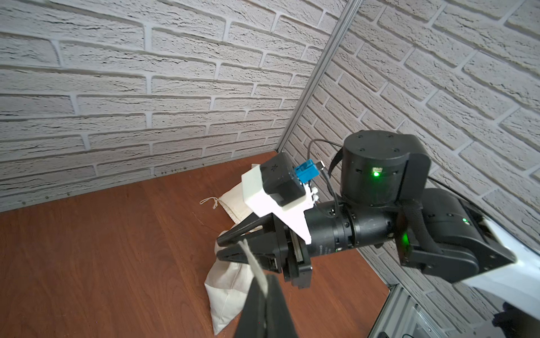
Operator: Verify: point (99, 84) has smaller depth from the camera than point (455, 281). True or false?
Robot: false
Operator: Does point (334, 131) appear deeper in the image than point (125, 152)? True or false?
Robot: true
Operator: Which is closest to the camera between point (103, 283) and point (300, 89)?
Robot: point (103, 283)
